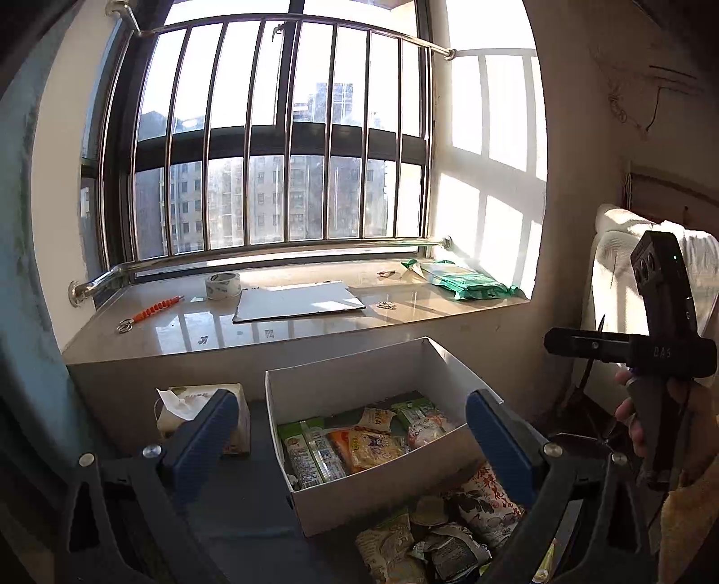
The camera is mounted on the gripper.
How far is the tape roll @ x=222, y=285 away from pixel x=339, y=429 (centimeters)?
45.7

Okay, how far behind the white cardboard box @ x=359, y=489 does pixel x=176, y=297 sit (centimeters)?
37.5

